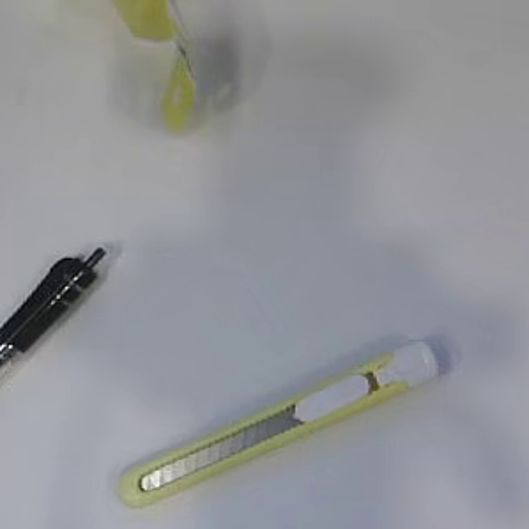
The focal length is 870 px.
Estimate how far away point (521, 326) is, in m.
0.309
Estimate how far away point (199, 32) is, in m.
0.347
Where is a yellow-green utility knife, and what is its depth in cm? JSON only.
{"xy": [402, 370], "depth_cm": 30.5}
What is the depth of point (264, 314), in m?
0.329
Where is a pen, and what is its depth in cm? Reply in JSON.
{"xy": [64, 287], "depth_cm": 33.8}
